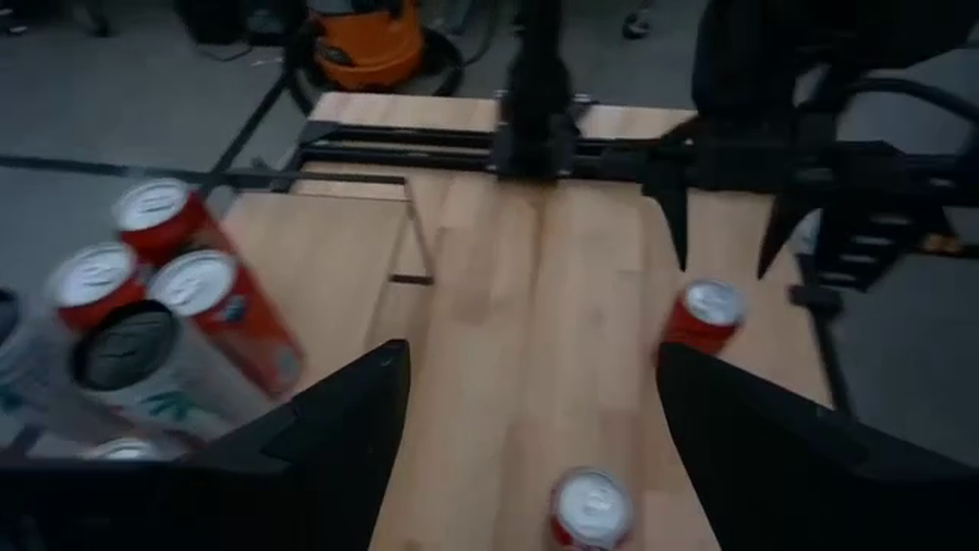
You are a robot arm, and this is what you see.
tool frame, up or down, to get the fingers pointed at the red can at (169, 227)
down
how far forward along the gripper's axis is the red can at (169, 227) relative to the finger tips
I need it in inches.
10.0 in
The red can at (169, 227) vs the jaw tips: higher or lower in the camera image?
higher
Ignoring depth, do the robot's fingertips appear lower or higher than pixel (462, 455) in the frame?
higher
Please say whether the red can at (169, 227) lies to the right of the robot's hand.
no
